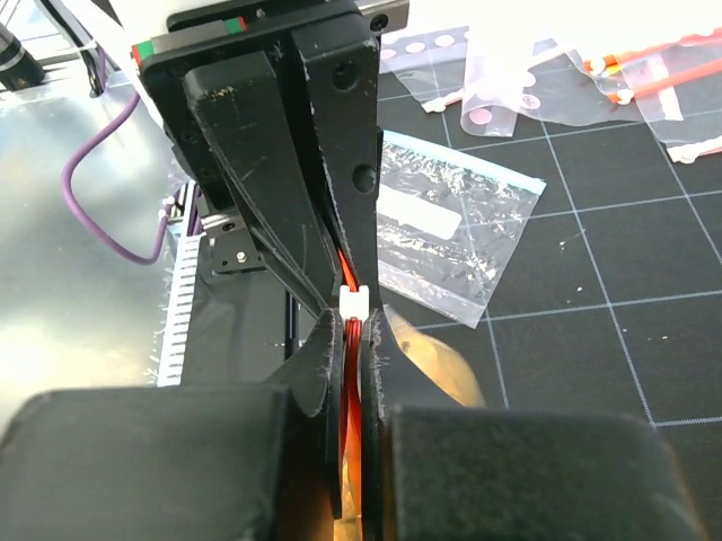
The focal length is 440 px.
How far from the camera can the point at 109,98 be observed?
2.124 feet

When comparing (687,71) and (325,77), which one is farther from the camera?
(687,71)

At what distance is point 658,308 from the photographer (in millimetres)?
386

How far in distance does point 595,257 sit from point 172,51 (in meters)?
0.41

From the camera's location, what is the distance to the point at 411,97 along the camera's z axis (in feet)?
1.81

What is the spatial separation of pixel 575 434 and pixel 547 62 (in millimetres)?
614

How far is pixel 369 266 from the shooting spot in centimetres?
15.2

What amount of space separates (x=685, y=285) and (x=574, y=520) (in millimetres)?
454

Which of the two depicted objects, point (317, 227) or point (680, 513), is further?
point (317, 227)

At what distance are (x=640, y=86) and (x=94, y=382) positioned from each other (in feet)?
2.19

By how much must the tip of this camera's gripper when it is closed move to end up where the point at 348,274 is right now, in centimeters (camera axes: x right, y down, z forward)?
(-0.2, -1.6, 0.1)

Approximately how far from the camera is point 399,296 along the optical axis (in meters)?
0.43

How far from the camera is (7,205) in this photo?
0.57 metres

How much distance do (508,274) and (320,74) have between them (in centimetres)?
34.8

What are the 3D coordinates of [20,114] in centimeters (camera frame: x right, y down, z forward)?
(-51.8, -23.6, 66.3)

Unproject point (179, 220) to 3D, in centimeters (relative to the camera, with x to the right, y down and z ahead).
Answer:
(-21.5, -5.8, 51.7)

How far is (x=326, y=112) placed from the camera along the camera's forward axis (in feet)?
0.40

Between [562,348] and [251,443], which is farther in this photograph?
[562,348]

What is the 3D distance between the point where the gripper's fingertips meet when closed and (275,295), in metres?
0.31

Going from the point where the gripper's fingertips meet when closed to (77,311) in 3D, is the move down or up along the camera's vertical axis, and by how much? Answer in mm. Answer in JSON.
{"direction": "down", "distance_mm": 28}

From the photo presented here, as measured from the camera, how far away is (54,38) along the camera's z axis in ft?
2.44

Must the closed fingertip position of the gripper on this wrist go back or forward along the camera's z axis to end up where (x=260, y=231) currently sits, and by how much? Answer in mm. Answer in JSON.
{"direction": "forward", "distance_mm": 24}

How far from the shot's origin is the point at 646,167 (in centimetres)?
45.4

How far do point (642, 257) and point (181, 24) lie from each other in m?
0.43

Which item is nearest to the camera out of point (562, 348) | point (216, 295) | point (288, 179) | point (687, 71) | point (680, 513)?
point (680, 513)

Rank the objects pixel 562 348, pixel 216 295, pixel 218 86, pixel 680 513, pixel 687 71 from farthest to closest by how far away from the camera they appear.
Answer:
1. pixel 687 71
2. pixel 216 295
3. pixel 562 348
4. pixel 218 86
5. pixel 680 513

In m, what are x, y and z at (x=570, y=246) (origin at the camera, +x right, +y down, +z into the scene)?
(0.201, -0.023, 0.427)
